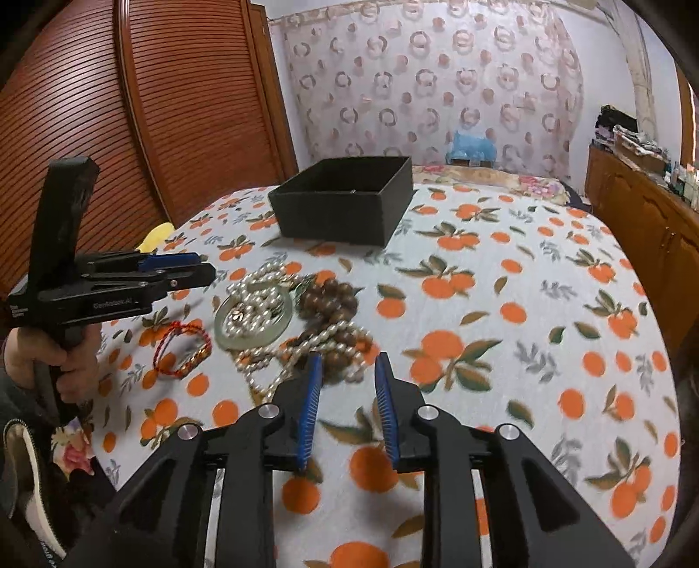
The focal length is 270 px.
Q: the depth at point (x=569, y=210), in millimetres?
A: 263 millimetres
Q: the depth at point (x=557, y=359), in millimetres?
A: 136 millimetres
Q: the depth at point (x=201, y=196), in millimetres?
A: 916 millimetres
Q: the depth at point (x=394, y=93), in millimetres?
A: 1589 millimetres
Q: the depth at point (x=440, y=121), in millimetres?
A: 1628 millimetres
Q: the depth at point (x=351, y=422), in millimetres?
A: 139 millimetres
